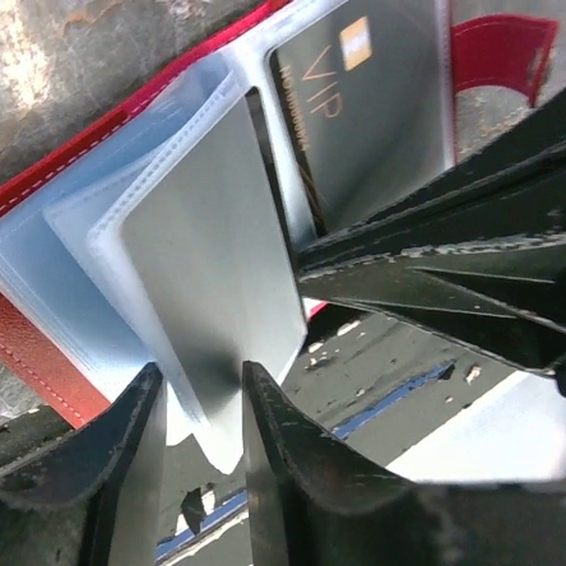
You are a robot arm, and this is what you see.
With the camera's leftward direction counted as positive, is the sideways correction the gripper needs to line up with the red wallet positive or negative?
negative
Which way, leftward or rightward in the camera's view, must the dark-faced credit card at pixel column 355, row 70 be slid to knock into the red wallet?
rightward
